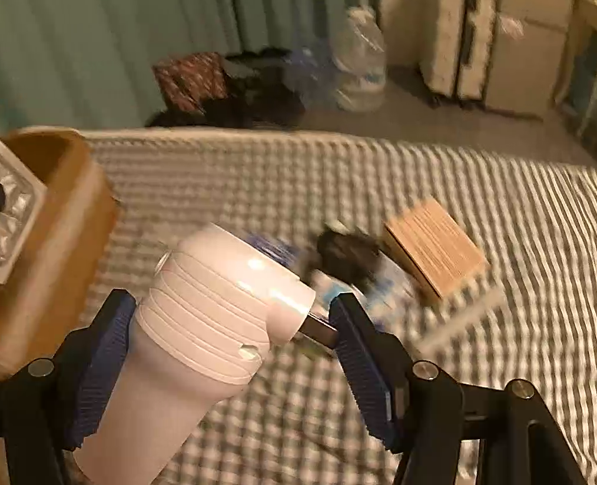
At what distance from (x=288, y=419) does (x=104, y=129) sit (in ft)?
3.50

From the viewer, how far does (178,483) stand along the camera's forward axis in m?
0.25

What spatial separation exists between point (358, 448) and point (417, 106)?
1.54 metres

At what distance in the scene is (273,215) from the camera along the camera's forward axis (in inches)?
16.11

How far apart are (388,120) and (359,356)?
1.51 m

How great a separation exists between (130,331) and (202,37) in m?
1.88

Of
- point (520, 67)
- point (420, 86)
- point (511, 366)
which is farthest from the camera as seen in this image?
point (420, 86)

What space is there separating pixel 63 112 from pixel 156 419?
3.366 feet

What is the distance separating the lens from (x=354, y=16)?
1.20m

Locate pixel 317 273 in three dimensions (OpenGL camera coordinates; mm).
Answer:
(16, -27, -315)

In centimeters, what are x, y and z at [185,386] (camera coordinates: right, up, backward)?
(-3.0, -4.2, -9.3)

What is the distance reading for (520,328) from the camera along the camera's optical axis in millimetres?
308

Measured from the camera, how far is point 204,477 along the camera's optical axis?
9.94 inches

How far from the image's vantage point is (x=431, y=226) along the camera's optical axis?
355 mm

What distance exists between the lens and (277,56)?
1859mm

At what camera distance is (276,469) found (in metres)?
0.26

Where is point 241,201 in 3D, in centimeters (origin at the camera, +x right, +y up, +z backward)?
(-6.7, 4.9, -42.2)

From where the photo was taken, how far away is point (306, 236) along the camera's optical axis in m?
0.39

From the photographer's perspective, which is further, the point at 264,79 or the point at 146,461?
the point at 264,79

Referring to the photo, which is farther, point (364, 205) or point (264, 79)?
point (264, 79)

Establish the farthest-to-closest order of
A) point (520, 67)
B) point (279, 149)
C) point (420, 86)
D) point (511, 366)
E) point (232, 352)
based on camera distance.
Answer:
point (420, 86)
point (520, 67)
point (279, 149)
point (511, 366)
point (232, 352)

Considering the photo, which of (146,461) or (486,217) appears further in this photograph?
(486,217)

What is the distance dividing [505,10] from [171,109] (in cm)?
151.6
